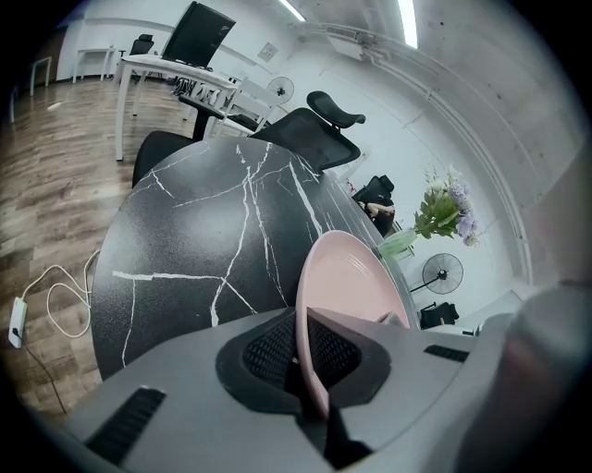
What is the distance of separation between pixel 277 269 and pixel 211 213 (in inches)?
3.13

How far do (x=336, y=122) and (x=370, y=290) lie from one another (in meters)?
0.692

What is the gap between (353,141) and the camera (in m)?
2.399

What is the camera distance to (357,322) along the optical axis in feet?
0.246

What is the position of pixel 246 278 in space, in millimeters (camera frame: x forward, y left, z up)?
(104, 38, -32)

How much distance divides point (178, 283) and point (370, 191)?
8.506 ft

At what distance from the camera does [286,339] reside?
87 mm

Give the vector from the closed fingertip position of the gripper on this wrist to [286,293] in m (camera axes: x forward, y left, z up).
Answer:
(0.010, 0.015, 0.004)

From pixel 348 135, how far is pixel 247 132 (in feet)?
7.636

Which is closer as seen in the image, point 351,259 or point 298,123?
point 351,259

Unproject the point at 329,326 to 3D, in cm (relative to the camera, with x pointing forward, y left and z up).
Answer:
(7.8, -2.2, -5.6)

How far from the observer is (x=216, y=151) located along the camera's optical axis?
6.53 inches

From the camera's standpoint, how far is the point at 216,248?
3.97 inches

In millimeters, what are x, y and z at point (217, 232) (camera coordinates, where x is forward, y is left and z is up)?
(109, 64, 5)

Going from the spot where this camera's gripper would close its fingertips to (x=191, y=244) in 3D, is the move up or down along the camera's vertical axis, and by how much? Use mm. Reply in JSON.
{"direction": "up", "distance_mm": 49}

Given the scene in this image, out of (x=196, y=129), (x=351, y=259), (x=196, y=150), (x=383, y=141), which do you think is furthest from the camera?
(x=383, y=141)

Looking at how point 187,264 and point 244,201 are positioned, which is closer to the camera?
point 187,264

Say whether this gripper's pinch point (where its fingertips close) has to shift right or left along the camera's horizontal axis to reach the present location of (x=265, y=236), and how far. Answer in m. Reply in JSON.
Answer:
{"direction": "left", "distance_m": 0.038}

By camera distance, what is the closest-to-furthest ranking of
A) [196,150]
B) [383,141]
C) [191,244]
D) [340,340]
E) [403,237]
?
[340,340] → [191,244] → [196,150] → [403,237] → [383,141]

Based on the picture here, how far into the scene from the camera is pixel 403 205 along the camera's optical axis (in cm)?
215.0

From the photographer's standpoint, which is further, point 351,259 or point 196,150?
point 351,259

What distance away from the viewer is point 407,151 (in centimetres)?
190.9

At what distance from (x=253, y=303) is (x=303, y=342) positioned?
0.048 m

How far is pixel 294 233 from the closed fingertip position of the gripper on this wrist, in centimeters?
9.0

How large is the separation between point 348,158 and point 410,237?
45.1 centimetres

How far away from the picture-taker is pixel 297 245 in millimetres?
166

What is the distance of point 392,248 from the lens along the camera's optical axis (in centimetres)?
36.8
